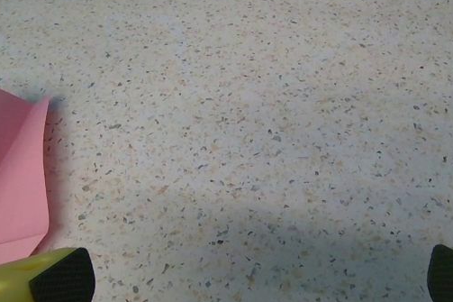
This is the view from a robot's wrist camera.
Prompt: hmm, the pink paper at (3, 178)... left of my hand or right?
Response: left

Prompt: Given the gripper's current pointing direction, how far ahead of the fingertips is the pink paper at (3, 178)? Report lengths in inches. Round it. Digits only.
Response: 4

